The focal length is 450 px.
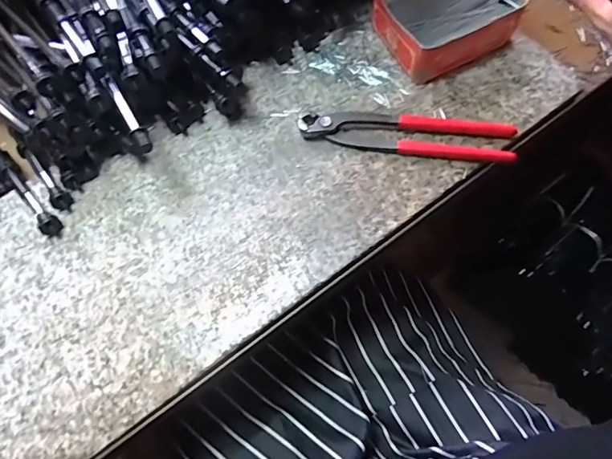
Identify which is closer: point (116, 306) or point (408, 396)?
point (116, 306)

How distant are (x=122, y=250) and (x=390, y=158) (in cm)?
26.1

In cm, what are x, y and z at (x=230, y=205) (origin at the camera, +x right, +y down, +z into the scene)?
(-7.1, -2.3, 42.2)

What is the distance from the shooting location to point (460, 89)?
1.471ft

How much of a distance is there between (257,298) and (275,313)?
21 mm

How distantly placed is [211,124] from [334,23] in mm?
171

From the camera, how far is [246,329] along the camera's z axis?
0.38m

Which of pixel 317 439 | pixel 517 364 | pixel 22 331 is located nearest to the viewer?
pixel 22 331

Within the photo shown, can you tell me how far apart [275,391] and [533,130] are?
381mm

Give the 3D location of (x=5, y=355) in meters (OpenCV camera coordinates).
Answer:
(-0.257, 0.107, 0.387)

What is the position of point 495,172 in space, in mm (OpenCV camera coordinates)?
(437, -130, 1043)

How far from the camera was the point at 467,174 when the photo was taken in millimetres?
418

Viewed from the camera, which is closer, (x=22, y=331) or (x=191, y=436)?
(x=22, y=331)

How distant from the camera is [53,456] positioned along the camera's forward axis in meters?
0.36

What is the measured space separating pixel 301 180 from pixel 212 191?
8.5 centimetres

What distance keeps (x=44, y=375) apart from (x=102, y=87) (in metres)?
0.25

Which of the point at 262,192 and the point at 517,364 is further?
the point at 517,364

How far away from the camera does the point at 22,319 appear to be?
0.40m

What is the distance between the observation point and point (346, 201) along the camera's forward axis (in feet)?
1.36

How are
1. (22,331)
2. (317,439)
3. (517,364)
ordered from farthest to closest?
(517,364) > (317,439) > (22,331)

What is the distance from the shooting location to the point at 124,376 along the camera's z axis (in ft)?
1.23

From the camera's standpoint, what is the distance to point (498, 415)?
46.0 cm

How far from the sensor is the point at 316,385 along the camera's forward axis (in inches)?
19.45
